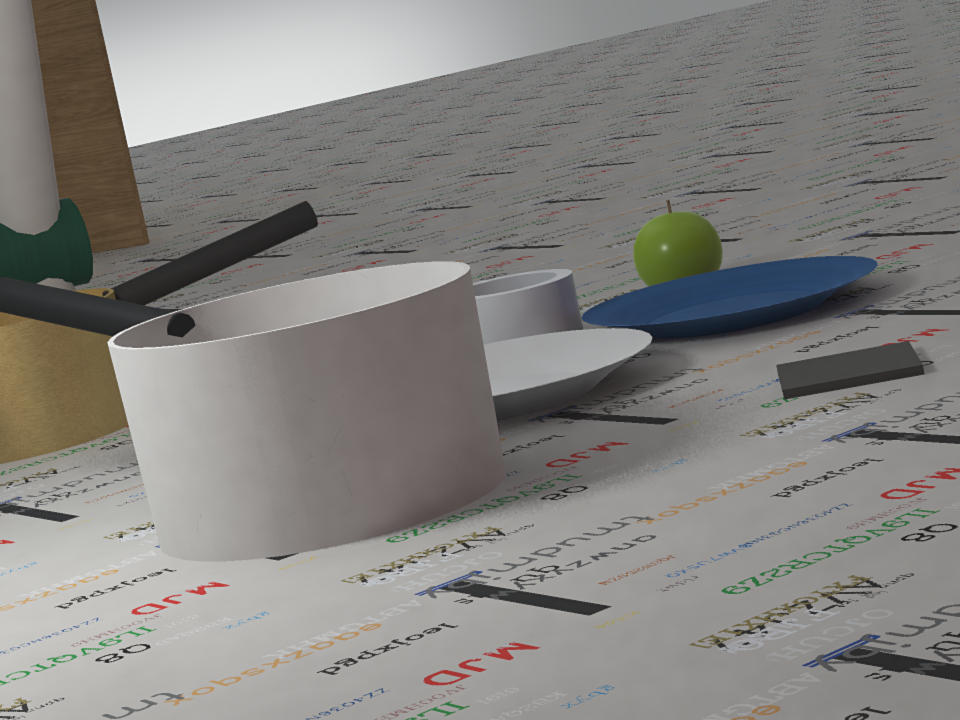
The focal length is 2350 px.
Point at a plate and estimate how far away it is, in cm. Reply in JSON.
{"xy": [731, 297], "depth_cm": 171.3}
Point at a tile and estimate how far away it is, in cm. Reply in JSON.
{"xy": [849, 370], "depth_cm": 135.2}
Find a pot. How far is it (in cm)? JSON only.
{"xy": [298, 406], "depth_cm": 118.5}
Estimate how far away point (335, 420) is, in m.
1.189
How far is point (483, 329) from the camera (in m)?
1.653
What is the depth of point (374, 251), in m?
2.546
